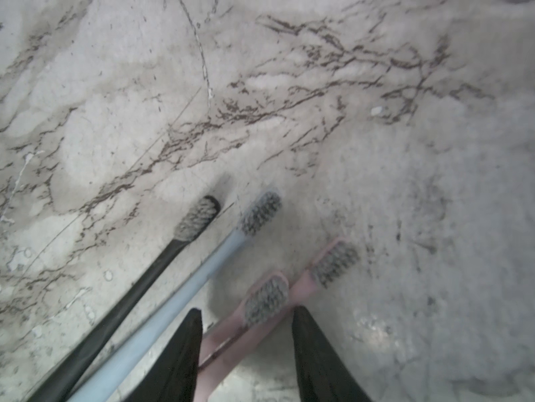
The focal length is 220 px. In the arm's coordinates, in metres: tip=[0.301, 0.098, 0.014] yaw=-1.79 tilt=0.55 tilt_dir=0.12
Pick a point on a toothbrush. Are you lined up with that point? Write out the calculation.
Toothbrush: at (98, 388)
Going straight down, the gripper lands at: (249, 322)
Gap right in the image ≈ -0.075 m
Gap up in the image ≈ -0.038 m
Image right, in the arm's axes = (cos(yaw), sin(yaw)) = (cos(-1.79), sin(-1.79)) = (-0.217, -0.976)
Image up, in the arm's axes = (-sin(yaw), cos(yaw)) = (0.976, -0.217)
Move = gap right × image right + gap up × image up = -0.075 × (-0.217, -0.976) + (-0.038) × (0.976, -0.217) = (-0.021, 0.081) m
Goal = tip + move = (0.301, 0.098) + (-0.021, 0.081) = (0.280, 0.179) m
Distance to move = √((-0.021)² + 0.081²) = 0.084 m
Lined up (within 0.02 m)? 0.084 ≥ 0.02, so no
